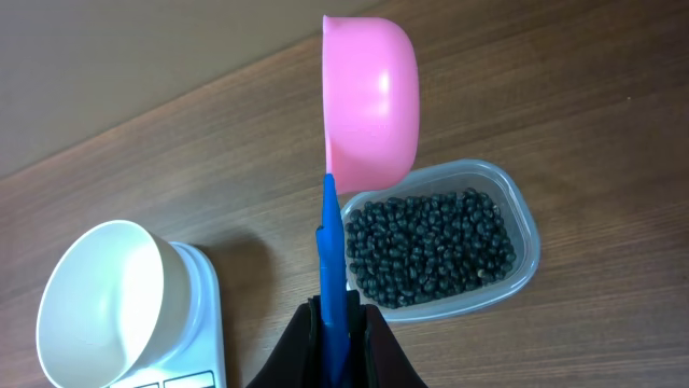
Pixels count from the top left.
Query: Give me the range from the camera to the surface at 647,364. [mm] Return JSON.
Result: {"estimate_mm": 273}
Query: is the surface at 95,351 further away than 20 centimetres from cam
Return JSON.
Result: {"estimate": true}
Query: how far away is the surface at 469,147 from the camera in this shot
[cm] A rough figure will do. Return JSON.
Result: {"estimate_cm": 38}
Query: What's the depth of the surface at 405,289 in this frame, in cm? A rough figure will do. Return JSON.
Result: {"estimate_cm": 29}
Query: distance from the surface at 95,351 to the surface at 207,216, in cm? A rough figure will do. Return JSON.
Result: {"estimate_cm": 19}
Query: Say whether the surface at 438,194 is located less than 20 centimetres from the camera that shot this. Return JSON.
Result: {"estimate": false}
